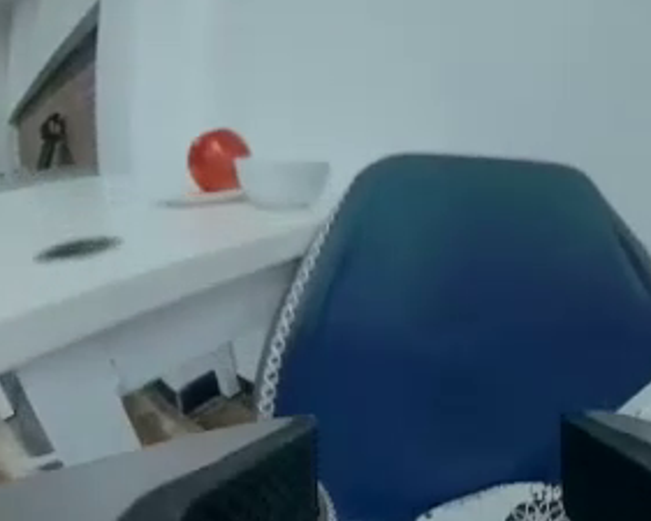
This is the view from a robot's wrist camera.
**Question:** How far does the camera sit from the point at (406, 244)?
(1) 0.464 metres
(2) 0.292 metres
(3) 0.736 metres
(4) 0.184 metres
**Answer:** (2) 0.292 metres

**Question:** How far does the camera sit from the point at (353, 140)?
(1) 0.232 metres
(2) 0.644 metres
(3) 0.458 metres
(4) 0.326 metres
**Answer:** (2) 0.644 metres

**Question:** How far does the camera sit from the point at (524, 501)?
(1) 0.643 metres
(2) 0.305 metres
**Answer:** (2) 0.305 metres

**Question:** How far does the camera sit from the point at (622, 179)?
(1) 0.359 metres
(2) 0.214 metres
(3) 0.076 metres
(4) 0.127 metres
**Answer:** (1) 0.359 metres

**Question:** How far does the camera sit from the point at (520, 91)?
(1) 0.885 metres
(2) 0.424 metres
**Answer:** (2) 0.424 metres

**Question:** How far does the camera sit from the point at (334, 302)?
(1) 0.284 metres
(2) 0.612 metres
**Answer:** (1) 0.284 metres

